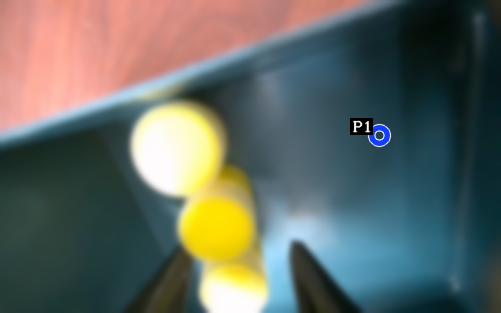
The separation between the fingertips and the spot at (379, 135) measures 0.099 m.
